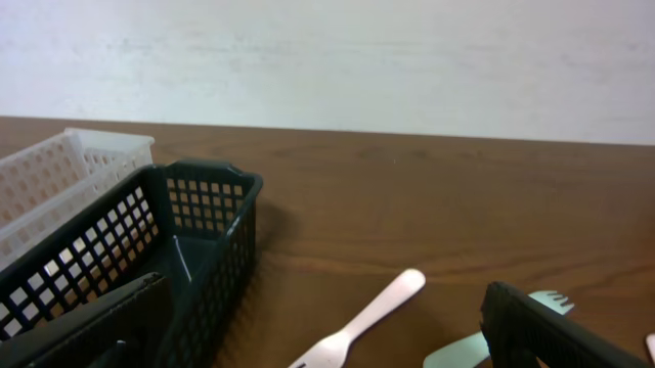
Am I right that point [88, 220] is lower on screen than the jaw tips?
no

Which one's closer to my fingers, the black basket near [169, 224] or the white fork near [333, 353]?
white fork

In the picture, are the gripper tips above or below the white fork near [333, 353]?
above

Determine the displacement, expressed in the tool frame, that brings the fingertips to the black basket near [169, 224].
left: 16.5 cm, down: 11.4 cm, forward: 22.7 cm

